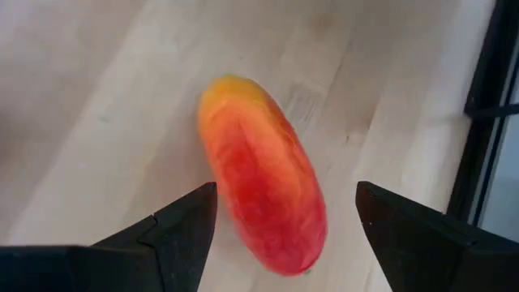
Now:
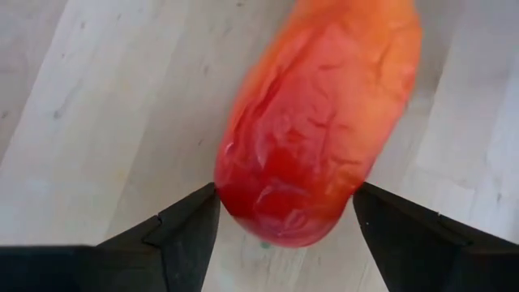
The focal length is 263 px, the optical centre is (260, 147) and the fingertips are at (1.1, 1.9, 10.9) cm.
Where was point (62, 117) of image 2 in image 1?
[107, 120]
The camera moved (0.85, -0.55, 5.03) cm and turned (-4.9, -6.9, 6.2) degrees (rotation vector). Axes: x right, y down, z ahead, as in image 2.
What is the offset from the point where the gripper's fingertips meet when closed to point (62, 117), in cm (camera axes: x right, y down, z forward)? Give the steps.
In image 1: (107, 120)
Lens distortion: small
Corrected for the turn = (107, 120) rotated by (4.9, 6.9, -6.2) degrees = (143, 114)
Shift in x = 143 − 62 = 81 px
Pixels from centre = 143 − 260 = -117 px
Depth = (focal length × move right − pixels from centre × move ahead) / shift = (263 × 0.85 − (-117) × 5.03) / 81 = (223.55 − (-588.51)) / 81 = 812.06 / 81 = 10.0 cm
Right of the camera = (x − centre x) × depth / focal length = (62 − 260) × 10.0 / 263 = -7.5 cm
Down from the camera = (y − centre y) × depth / focal length = (117 − 147) × 10.0 / 263 = -1.1 cm
Offset = (right, down, depth) − fingertips = (-7.5, -1.1, 10.0) − (1.1, 1.9, 10.9) = (-8.6, -3.0, -0.9) cm
Between the fingers? no
